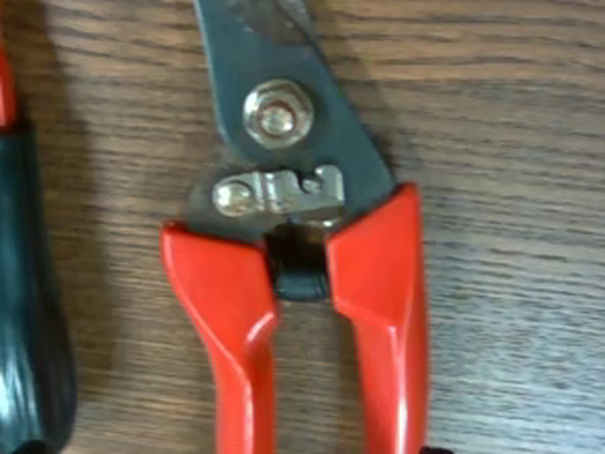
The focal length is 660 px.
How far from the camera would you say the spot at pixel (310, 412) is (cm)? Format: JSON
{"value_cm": 16}
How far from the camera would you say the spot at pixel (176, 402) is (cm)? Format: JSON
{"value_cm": 16}
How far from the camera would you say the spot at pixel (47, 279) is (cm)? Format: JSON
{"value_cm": 13}
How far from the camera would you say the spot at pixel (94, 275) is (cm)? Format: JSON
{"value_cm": 14}
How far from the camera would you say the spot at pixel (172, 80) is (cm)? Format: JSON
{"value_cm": 13}
